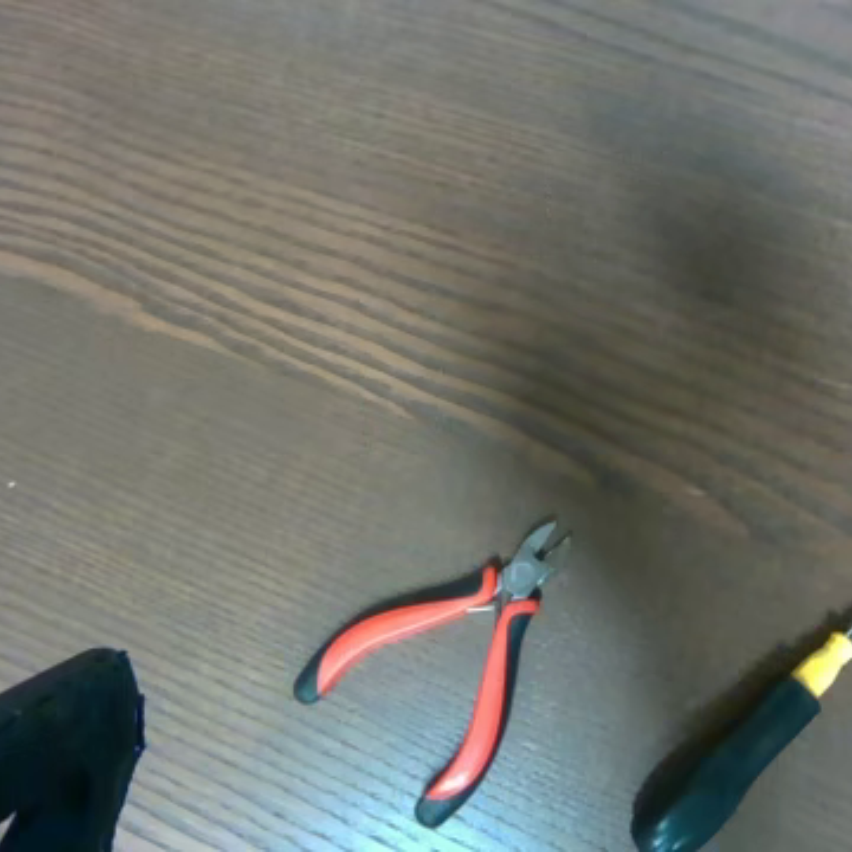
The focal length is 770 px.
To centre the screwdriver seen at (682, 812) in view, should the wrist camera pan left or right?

right

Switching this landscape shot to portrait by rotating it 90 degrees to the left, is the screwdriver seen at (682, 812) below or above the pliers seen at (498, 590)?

above

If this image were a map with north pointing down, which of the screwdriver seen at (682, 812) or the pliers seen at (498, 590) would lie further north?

the screwdriver

